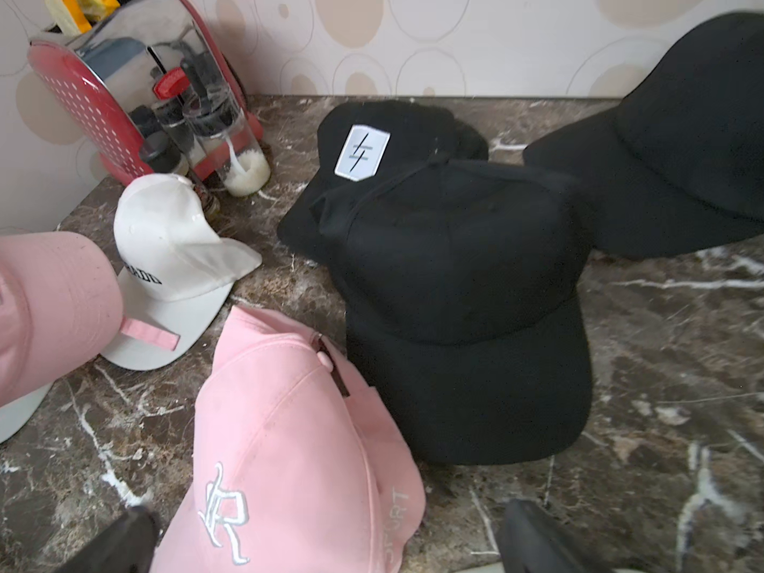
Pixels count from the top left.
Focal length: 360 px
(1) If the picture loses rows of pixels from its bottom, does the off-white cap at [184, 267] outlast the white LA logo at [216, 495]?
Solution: Yes
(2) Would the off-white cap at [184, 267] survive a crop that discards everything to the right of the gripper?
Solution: Yes
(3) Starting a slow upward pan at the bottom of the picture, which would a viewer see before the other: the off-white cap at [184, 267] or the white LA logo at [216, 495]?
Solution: The white LA logo
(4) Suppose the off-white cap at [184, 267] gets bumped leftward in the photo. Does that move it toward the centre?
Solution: No
